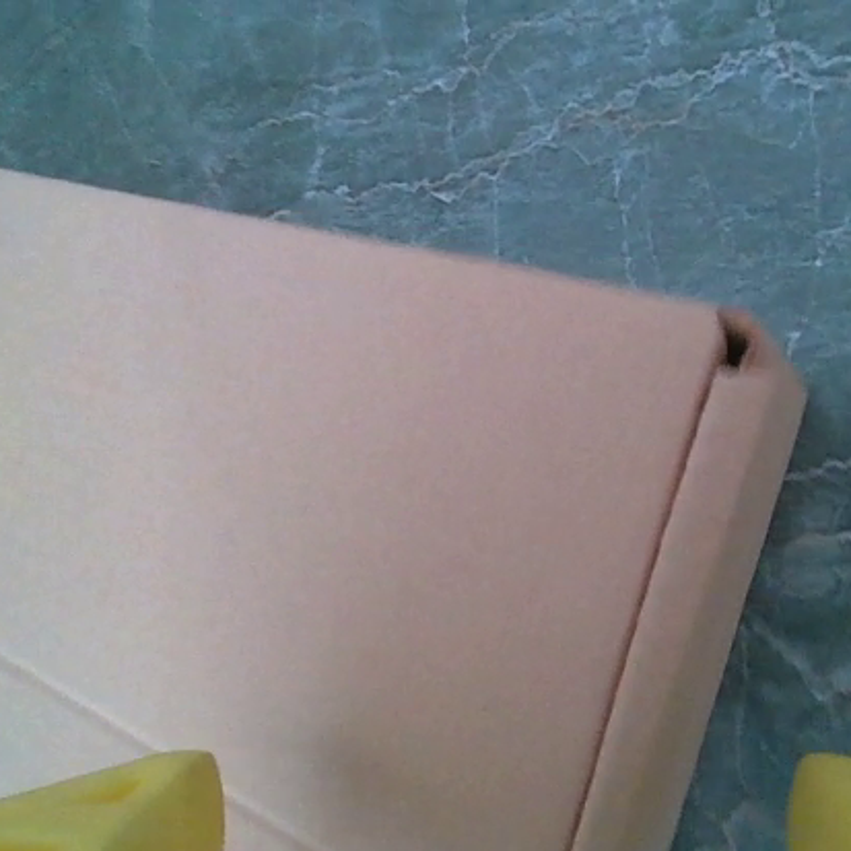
The along-axis distance from the fingertips to the box at (376, 524) works out to 2.2cm.
To center the box at (376, 524) on the tool axis, the gripper moves 1.7cm left and 2.3cm up.
